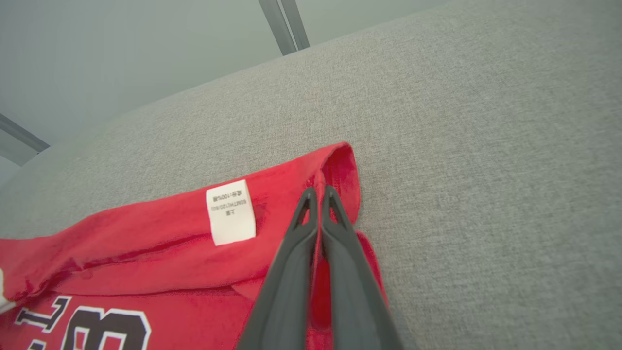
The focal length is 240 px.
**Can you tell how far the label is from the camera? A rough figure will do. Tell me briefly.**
Looks like 13 centimeters.

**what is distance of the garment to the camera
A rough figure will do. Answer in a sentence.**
The depth is 15 centimeters.

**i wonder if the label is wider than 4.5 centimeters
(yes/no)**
no

